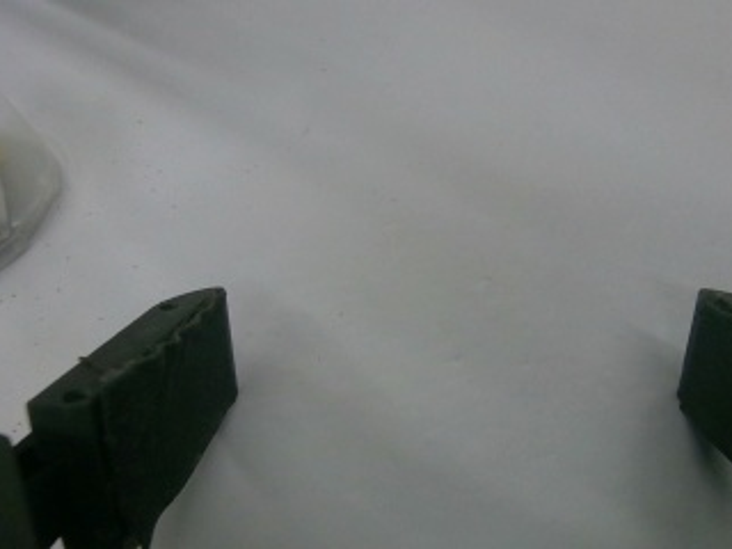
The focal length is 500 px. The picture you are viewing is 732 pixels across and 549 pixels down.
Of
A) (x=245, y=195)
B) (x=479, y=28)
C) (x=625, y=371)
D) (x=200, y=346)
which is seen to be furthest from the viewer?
(x=479, y=28)

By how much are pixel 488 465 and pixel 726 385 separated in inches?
1.66

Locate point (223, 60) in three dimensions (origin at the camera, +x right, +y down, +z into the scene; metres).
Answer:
(-0.041, -0.062, 0.147)

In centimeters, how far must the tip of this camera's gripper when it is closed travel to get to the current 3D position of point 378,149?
4.4

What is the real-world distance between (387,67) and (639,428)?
0.112 metres

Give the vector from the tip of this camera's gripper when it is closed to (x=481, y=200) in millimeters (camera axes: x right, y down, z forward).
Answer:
(9, -24, 7)

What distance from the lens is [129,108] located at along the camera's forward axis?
0.459 feet

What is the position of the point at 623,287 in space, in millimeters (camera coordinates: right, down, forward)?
(57, 3, 105)

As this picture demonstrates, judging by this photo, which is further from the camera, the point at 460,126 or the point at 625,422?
the point at 460,126

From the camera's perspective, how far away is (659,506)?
0.085 metres

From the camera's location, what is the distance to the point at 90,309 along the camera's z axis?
113mm

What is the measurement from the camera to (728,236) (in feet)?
0.357

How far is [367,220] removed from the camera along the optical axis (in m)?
0.118

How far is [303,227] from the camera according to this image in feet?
0.388

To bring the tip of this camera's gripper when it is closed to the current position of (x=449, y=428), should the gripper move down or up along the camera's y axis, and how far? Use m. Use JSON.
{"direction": "down", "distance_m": 0.023}

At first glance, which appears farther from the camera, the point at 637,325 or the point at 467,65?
the point at 467,65

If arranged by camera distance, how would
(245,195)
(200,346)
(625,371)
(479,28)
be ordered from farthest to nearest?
(479,28) > (245,195) > (625,371) > (200,346)

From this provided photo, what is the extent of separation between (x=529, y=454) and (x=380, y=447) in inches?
1.11

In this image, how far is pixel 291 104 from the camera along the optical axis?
0.137 metres

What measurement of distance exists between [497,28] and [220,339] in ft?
0.404

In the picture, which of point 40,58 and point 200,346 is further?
point 40,58

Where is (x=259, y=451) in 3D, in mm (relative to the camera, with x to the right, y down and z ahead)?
(-20, 34, 96)

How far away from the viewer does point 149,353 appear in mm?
66

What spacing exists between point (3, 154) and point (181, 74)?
0.049 m

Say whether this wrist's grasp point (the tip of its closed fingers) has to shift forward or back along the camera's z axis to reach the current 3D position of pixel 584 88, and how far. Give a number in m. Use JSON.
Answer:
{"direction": "forward", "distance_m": 0.022}

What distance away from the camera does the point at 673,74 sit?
5.24 inches

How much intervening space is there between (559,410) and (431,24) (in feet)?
0.385
